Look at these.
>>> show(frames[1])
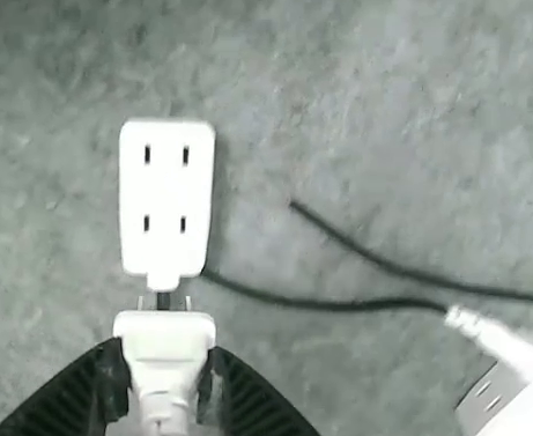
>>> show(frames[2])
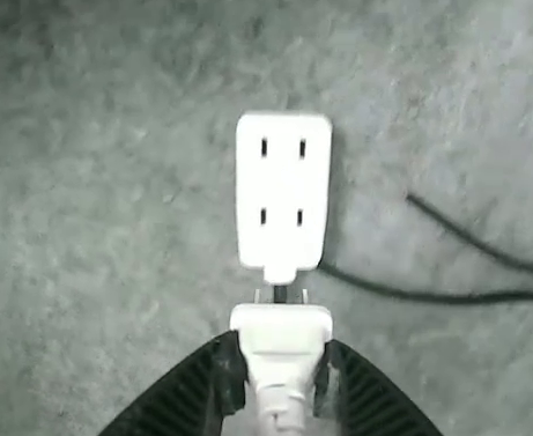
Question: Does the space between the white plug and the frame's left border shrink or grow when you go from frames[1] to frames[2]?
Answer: grow

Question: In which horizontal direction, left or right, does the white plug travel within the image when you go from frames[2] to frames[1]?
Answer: left

